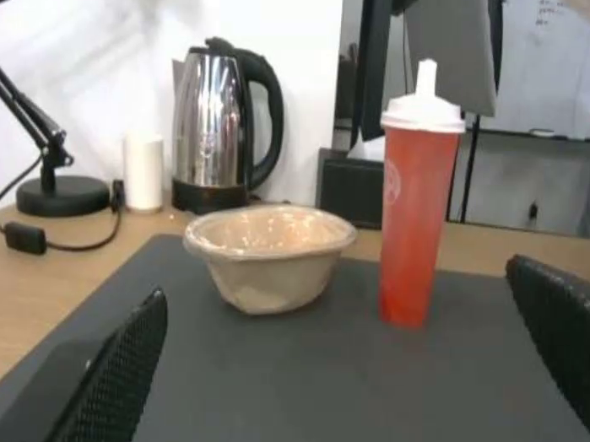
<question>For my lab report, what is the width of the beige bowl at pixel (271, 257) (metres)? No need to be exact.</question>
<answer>0.15 metres, roughly.</answer>
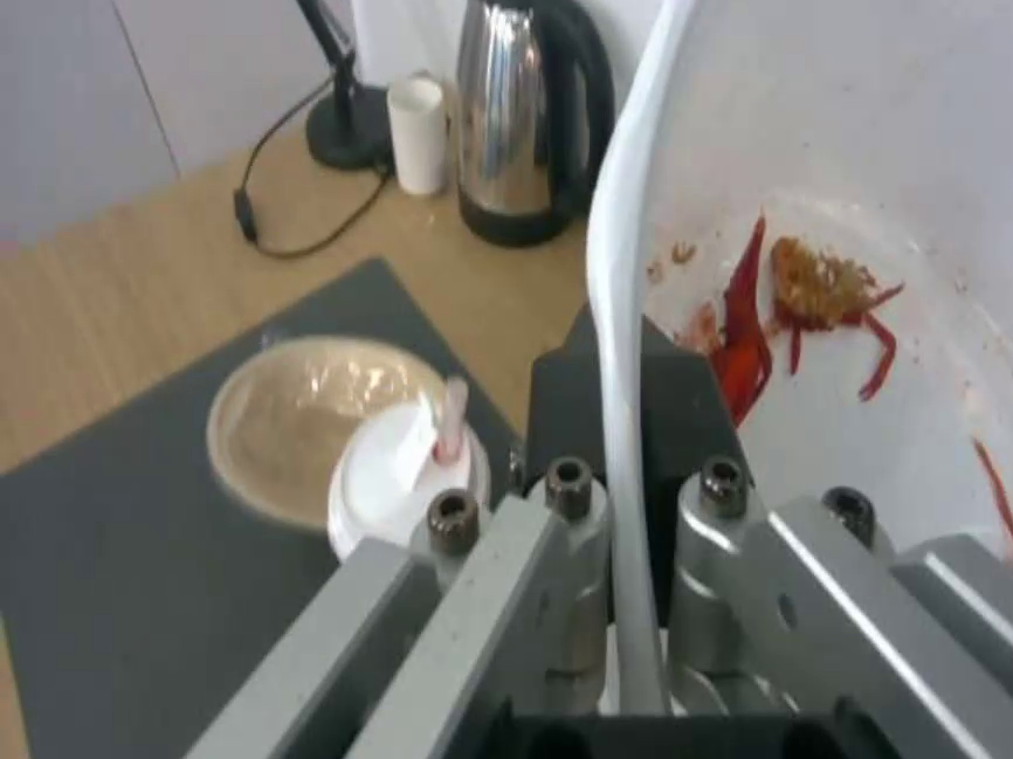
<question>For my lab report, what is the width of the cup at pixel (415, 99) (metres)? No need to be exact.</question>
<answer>0.07 metres, roughly.</answer>
